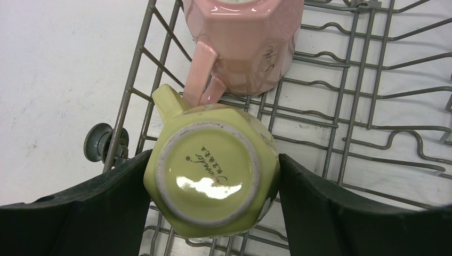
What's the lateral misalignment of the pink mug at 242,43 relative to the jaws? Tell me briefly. About 14 mm to the right.
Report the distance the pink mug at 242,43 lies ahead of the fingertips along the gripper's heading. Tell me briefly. Approx. 37 mm.
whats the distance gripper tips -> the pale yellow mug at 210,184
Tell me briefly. Approximately 48 mm.
